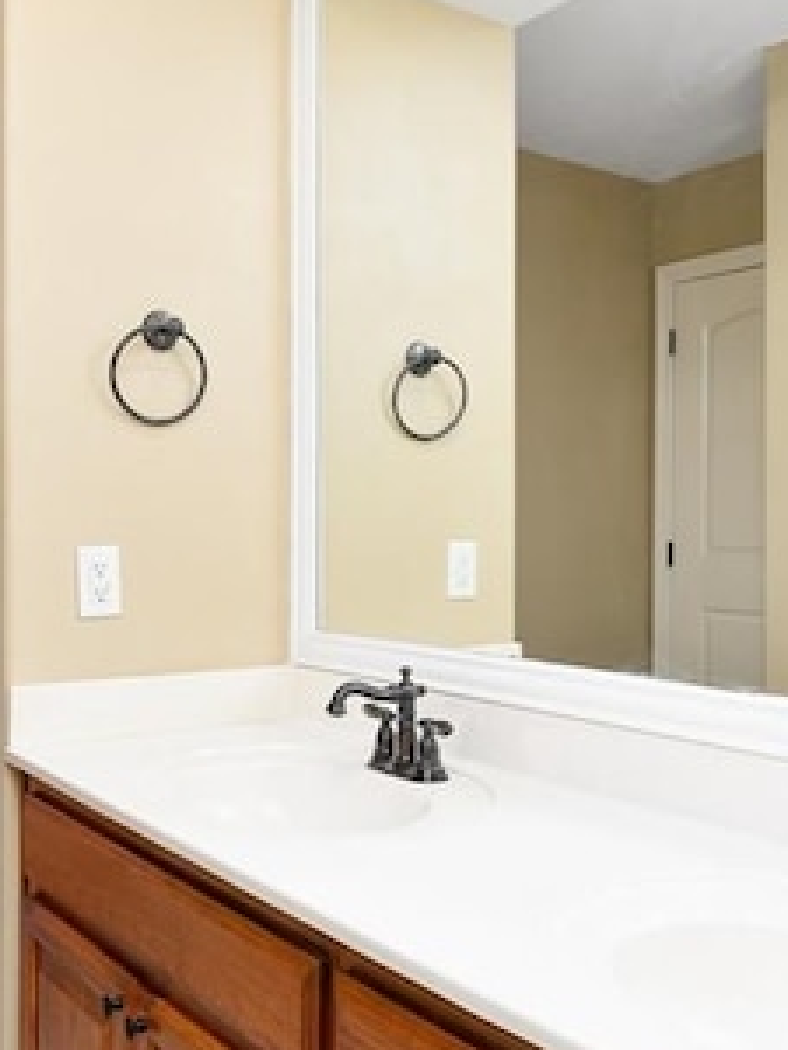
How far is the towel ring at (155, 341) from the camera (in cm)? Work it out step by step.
Endpoints: (158, 309), (158, 429)
Physical size: about 20.5 cm
Size in pixels = 429 - 309 = 120 px
Focal length: about 1130 px
Depth = focal length * physical size / size in pixels = 1130 * 20.5 / 120 = 193.0 cm
